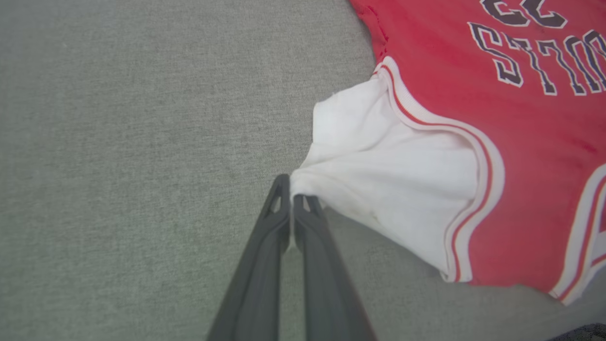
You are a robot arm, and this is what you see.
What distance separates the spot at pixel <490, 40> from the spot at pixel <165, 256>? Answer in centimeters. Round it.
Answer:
29 centimeters.
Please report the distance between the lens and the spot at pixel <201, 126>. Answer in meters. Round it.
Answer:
0.15 meters.
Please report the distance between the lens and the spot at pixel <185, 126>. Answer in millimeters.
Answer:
148 millimeters.
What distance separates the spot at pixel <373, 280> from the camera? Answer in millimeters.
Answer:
130 millimeters.
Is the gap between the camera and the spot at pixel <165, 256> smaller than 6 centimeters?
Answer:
No.
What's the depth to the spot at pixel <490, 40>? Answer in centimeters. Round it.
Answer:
19 centimeters.
